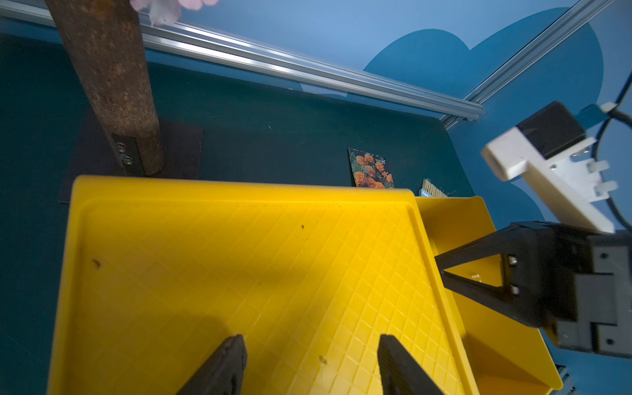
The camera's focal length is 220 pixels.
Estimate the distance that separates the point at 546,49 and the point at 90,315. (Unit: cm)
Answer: 94.1cm
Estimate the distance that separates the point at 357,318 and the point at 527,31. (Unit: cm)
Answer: 80.3cm
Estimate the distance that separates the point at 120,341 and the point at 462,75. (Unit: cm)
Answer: 83.0cm
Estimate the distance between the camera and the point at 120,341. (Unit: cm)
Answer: 8.6cm
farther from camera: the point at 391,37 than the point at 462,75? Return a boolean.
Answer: False
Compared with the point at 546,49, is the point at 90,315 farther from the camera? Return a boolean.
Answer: False
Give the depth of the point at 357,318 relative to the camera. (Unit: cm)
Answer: 12.9cm
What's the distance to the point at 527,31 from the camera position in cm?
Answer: 54.6cm
